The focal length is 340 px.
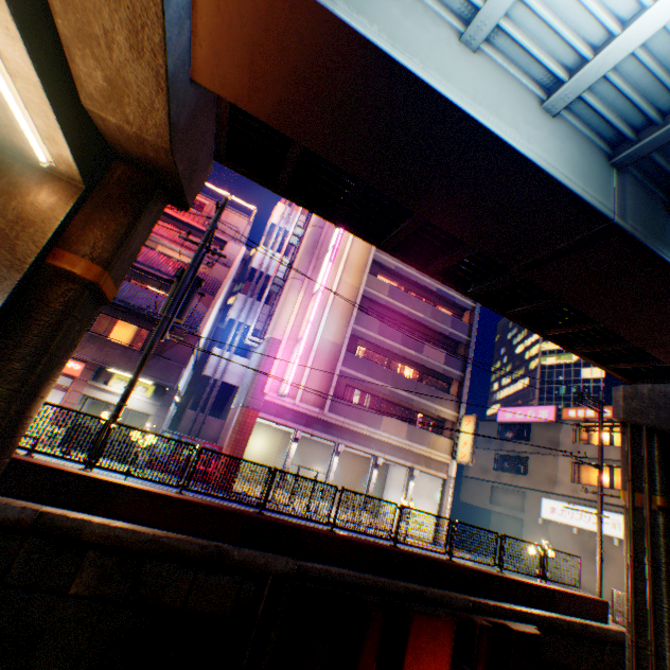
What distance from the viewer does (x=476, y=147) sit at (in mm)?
5284

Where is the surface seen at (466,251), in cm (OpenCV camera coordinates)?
(370, -232, 949)

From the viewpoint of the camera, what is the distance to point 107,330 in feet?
61.3

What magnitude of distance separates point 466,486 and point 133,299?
3422 cm

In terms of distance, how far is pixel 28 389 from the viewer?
20.1 ft

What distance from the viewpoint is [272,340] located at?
70.3ft

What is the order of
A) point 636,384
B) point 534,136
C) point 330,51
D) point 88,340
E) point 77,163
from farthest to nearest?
point 88,340
point 636,384
point 77,163
point 534,136
point 330,51

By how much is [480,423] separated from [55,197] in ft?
126

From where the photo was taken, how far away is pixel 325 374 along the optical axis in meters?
22.1

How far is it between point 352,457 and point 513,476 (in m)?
14.8

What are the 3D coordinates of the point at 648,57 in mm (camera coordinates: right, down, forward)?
(4555, -4021, 4918)

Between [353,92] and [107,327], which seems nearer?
[353,92]

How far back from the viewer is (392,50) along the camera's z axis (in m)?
4.51

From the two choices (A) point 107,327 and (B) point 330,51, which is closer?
(B) point 330,51

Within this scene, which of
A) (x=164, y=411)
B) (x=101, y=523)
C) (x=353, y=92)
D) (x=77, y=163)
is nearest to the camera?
(x=353, y=92)

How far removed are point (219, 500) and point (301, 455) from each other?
11885 mm

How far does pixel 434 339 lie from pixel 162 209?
23359 millimetres

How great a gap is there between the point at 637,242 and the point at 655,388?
35.5ft

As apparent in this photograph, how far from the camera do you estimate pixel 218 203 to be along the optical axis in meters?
11.3

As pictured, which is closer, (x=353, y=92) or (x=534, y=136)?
(x=353, y=92)

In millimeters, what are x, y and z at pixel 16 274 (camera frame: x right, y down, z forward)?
(-5576, -1058, 5984)

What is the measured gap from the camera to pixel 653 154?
604 cm

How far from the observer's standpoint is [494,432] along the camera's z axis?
3425cm
